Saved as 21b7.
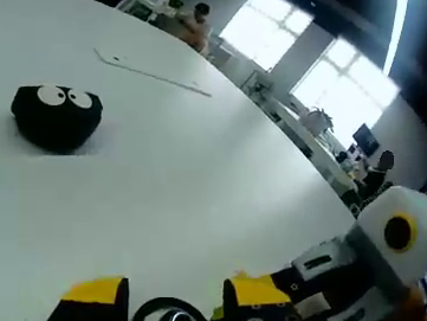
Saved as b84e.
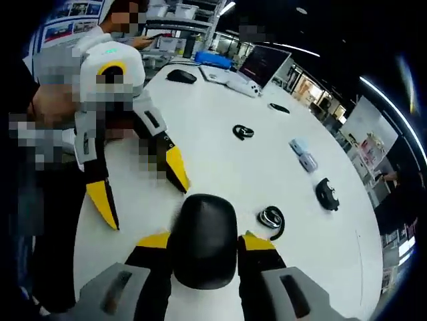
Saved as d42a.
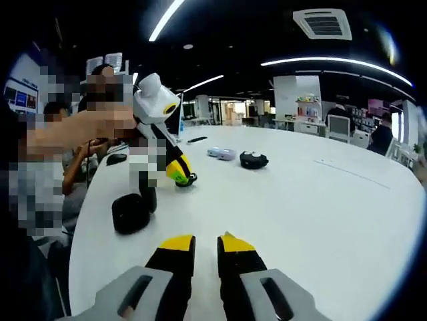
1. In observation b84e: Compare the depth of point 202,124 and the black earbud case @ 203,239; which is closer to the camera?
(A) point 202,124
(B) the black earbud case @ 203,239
B
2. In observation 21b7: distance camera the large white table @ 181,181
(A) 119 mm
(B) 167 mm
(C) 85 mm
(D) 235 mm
D
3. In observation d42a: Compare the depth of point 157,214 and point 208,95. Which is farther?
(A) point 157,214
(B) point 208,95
B
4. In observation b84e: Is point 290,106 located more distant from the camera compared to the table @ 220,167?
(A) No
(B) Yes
B
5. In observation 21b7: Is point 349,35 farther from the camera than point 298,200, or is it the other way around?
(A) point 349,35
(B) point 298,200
A
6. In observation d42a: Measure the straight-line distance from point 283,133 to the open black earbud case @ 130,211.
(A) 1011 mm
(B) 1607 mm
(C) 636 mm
A
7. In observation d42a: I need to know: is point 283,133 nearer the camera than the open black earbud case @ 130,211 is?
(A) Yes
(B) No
B
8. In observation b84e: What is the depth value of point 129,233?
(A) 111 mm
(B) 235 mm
A
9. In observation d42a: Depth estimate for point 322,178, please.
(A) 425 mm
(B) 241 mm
B
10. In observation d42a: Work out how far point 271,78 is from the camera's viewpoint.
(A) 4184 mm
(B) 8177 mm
A
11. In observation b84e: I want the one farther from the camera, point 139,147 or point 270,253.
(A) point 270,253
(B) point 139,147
B
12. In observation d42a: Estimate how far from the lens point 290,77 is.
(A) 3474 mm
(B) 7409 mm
A
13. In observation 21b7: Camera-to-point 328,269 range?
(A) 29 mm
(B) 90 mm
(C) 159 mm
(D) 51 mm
C
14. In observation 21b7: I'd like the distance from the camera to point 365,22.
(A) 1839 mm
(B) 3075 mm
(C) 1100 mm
B
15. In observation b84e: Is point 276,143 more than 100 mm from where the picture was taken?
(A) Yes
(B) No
A
